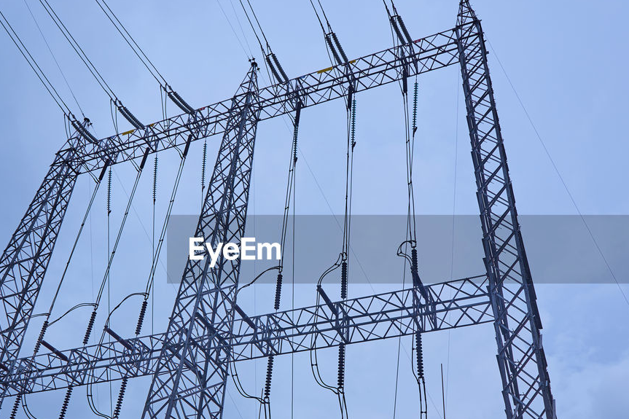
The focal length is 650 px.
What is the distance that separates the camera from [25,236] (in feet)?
71.5

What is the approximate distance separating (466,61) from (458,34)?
961mm

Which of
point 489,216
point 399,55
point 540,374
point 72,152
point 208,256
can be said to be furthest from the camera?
point 72,152

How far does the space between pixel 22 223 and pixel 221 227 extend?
8924 mm

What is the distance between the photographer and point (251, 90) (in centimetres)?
2016

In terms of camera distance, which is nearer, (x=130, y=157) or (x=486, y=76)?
(x=486, y=76)

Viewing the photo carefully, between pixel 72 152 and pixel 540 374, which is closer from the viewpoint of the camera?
pixel 540 374

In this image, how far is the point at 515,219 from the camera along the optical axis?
13751 mm

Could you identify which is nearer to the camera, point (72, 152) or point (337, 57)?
point (337, 57)

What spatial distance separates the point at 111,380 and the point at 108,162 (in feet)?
27.7

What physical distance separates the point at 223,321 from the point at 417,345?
196 inches

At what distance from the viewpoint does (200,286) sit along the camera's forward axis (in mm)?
16347

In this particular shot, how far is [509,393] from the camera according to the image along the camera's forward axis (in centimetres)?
1223

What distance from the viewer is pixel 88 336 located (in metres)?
19.9

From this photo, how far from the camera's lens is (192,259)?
1732 centimetres

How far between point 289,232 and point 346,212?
36.5 m

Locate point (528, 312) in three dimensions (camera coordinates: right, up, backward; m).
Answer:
(4.20, -2.03, -12.62)

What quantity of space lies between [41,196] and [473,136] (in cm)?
1546

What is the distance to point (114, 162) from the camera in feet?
78.5

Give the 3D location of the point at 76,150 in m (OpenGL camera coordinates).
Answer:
(-8.69, 2.15, -23.70)

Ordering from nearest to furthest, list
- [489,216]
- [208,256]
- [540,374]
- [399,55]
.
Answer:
[540,374]
[489,216]
[208,256]
[399,55]

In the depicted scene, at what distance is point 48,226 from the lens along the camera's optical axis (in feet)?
73.1

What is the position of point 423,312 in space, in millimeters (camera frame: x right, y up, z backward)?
(2670, -2531, -15697)
